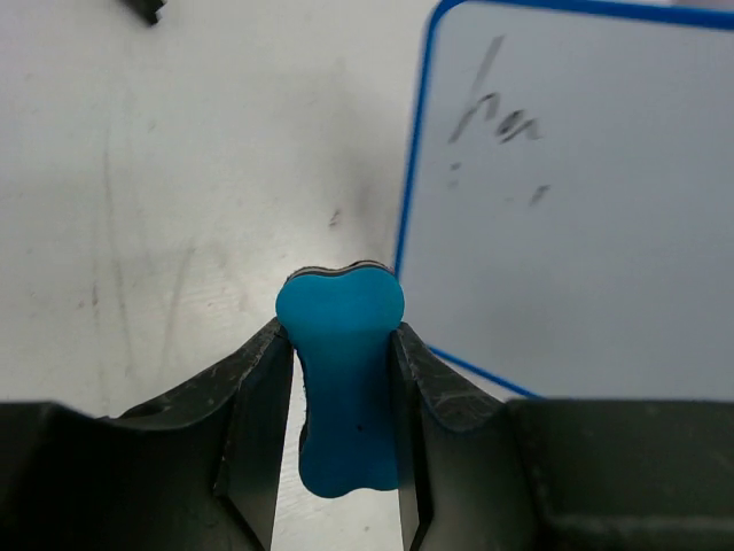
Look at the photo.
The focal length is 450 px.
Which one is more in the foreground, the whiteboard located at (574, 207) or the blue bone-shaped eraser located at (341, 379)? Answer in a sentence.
Between the whiteboard located at (574, 207) and the blue bone-shaped eraser located at (341, 379), the one closer to the camera is the blue bone-shaped eraser.
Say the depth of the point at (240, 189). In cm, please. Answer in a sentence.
The point at (240, 189) has a depth from the camera of 29.7 centimetres.
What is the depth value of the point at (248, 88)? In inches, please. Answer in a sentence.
The camera sees the point at (248, 88) at a depth of 12.3 inches.
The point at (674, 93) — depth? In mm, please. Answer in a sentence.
Looking through the camera, the point at (674, 93) is about 173 millimetres away.
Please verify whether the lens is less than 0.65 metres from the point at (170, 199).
Yes
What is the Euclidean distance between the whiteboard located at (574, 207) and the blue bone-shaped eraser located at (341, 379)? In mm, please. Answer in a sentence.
The whiteboard located at (574, 207) and the blue bone-shaped eraser located at (341, 379) sit about 146 millimetres from each other.
